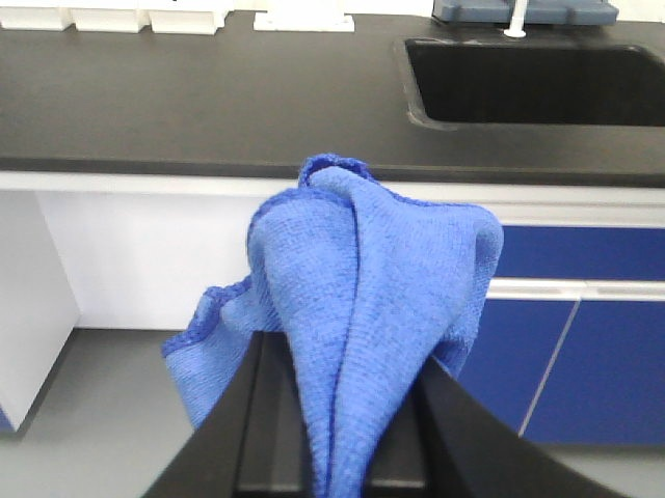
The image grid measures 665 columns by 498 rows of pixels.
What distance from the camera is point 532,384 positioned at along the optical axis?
976 millimetres

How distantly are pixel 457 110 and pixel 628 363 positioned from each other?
0.618m

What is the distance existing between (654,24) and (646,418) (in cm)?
90.5

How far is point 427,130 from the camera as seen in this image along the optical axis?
2.478 ft

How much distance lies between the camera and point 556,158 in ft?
2.286

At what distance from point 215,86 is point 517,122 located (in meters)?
0.692

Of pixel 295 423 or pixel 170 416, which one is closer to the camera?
pixel 295 423

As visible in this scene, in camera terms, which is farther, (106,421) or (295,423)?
(106,421)

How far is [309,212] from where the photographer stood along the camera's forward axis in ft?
0.366

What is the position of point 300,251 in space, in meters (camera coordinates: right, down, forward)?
(-0.007, 0.004, 0.108)

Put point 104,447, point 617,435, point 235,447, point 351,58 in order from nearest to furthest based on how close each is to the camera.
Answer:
1. point 235,447
2. point 351,58
3. point 617,435
4. point 104,447

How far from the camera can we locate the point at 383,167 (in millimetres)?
669

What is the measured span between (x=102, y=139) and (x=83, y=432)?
80.5 cm

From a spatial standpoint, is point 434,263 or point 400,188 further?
point 400,188

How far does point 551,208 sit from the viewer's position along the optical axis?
730 millimetres

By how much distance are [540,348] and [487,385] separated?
13.0 cm

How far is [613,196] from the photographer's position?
0.701 meters

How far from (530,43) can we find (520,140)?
48.2cm

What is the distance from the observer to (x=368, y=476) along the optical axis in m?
0.080

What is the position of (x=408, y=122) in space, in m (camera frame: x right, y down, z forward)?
(0.115, -0.164, 0.773)

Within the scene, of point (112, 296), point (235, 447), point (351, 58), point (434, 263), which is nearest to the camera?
point (235, 447)

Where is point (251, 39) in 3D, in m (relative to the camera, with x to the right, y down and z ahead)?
(-0.165, -0.398, 1.070)

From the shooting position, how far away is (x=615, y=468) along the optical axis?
1.159 m
